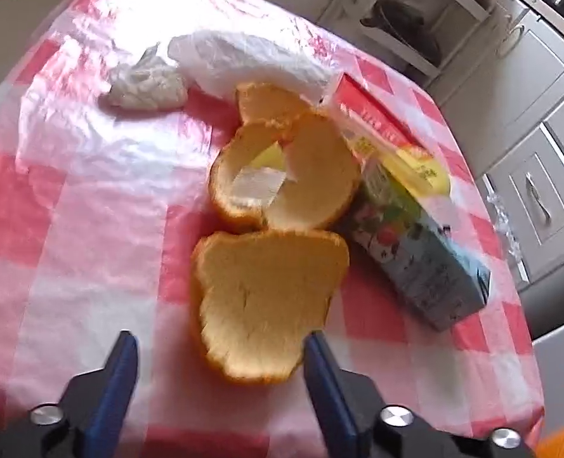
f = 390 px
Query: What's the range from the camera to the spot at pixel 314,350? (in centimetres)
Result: Roughly 10.7 centimetres from the viewpoint.
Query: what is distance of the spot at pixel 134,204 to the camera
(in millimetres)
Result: Roughly 185 millimetres.
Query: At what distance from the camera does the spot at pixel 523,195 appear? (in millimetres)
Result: Close to 833 millimetres.
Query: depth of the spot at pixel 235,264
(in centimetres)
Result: 17.1 centimetres or so.
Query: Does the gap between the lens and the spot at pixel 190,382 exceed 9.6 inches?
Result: no
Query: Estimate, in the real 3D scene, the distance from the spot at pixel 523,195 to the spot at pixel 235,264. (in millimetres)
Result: About 915 millimetres.
